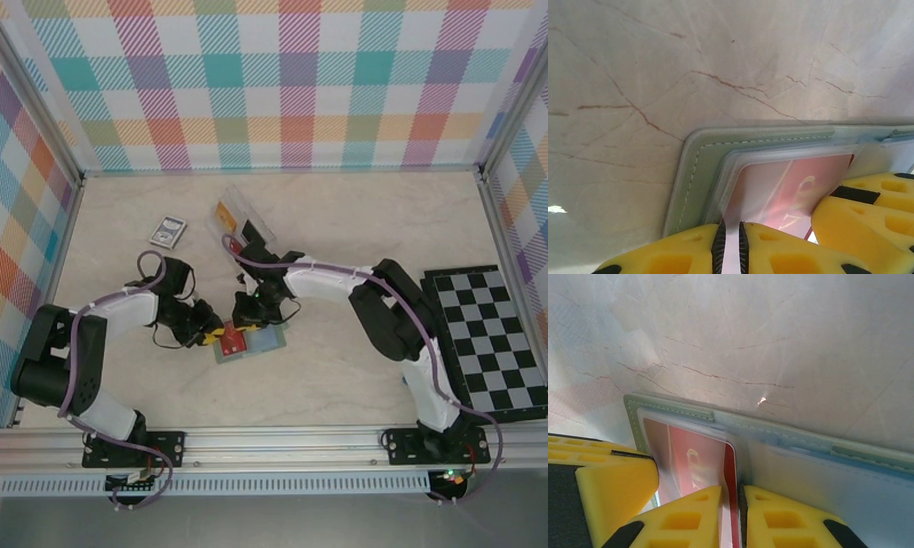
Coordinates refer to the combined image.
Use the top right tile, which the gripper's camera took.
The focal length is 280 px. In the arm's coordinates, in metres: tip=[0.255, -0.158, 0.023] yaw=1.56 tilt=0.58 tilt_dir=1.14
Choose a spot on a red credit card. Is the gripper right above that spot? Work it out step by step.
Red credit card: pixel (788, 187)
Where the gripper would land: (727, 231)
Gap right in the picture ≈ 0.025 m
Gap up in the picture ≈ 0.008 m
Picture right, in the arm's axes = (cos(yaw), sin(yaw)) = (cos(1.56), sin(1.56)) = (0.011, 1.000)
Picture up, in the arm's axes = (-sin(yaw), cos(yaw)) = (-1.000, 0.011)
Move = gap right × picture right + gap up × picture up = 0.025 × (0.011, 1.000) + 0.008 × (-1.000, 0.011) = (-0.008, 0.025) m
Target = tip + move = (0.255, -0.158) + (-0.008, 0.025) = (0.247, -0.133) m
Length of the move = √((-0.008)² + 0.025²) = 0.026 m
Lined up (within 0.02 m)? 0.026 ≥ 0.02, so no
